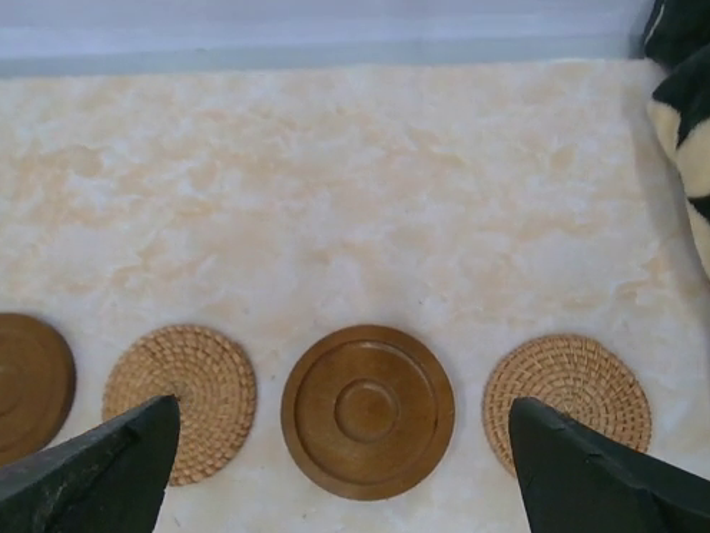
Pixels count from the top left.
If this photo were mirrored left to right, would the woven rattan disc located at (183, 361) end up on the right half?
=> Yes.
To tow the woven rattan disc toward the nearer side edge of the picture, do you pull it left?
=> Yes.
